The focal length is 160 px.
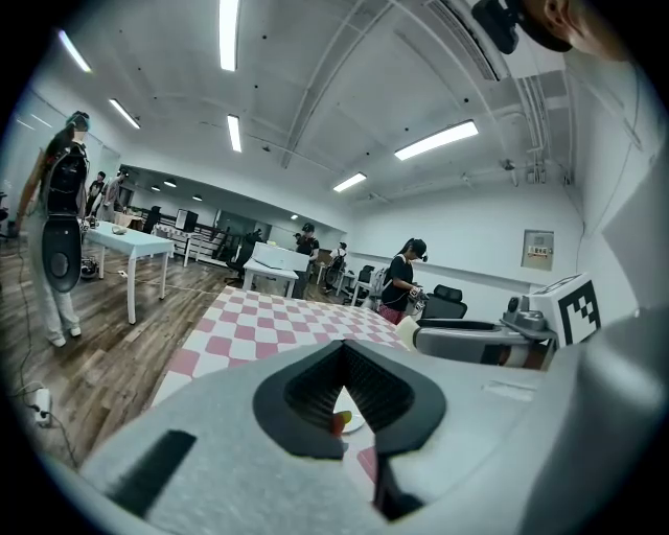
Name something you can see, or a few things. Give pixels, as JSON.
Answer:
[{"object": "plate", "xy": [353, 422]}]

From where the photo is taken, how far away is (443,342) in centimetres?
11.6

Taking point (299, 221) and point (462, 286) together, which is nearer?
point (462, 286)

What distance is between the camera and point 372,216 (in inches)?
176.76

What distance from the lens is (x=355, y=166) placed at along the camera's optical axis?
336.9 centimetres

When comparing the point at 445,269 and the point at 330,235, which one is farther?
the point at 330,235

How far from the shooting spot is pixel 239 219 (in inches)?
195.00

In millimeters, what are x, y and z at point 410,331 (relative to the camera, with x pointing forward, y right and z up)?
(151, 76, -70)

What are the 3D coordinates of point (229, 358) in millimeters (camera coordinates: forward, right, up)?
(306, -263, -227)

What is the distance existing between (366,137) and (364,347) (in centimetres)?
339.1

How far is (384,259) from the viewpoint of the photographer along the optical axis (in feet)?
12.874

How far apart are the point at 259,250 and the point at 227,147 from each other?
12.671 ft

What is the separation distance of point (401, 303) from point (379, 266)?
2488mm

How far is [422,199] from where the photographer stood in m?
3.148

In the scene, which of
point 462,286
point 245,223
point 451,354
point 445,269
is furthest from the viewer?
point 245,223

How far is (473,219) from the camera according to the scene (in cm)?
217.8

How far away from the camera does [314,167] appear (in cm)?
390.3

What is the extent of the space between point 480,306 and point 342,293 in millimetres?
3390
